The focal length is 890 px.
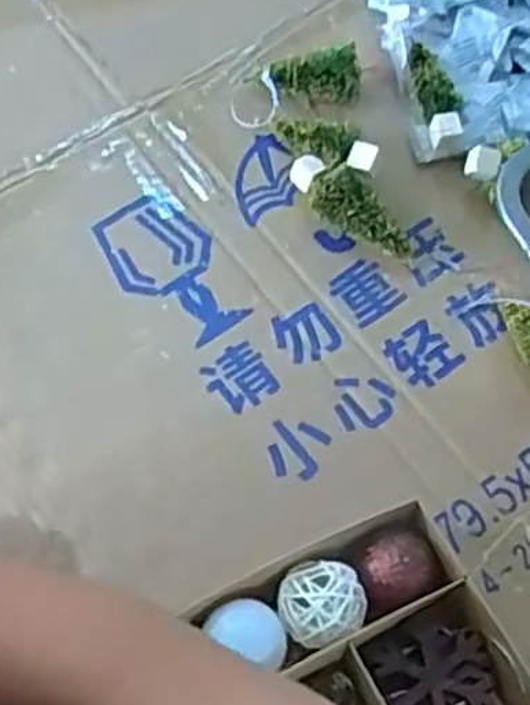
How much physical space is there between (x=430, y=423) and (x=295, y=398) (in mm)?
73

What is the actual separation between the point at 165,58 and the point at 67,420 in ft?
0.81

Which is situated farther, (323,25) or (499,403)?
(323,25)

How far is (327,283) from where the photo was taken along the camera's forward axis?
51.1 centimetres

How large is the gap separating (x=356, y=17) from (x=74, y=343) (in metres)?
0.29

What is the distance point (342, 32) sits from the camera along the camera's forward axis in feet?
1.92

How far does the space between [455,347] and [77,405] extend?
0.21m

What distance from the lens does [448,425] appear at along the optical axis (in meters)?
0.47

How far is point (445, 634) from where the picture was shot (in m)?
0.41

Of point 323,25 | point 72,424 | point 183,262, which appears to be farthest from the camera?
point 323,25

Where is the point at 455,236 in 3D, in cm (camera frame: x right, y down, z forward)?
(11.0, -6.7, 52.6)

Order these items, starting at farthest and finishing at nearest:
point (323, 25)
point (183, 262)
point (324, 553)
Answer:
point (323, 25)
point (183, 262)
point (324, 553)

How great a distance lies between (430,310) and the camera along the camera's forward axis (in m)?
0.50

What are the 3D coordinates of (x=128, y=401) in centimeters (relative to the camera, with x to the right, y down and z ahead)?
(-7.3, 2.6, 47.2)

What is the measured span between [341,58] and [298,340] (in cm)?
17.3

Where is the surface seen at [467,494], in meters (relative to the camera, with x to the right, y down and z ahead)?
(0.104, 0.073, 0.457)

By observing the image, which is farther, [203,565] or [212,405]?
[212,405]

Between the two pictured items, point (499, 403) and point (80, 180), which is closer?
point (499, 403)

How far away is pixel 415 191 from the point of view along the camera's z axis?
20.98 inches

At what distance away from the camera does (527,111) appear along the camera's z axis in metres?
0.55

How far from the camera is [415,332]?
0.50 m

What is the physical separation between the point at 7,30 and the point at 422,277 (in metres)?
0.31

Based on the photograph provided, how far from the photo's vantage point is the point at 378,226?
506mm
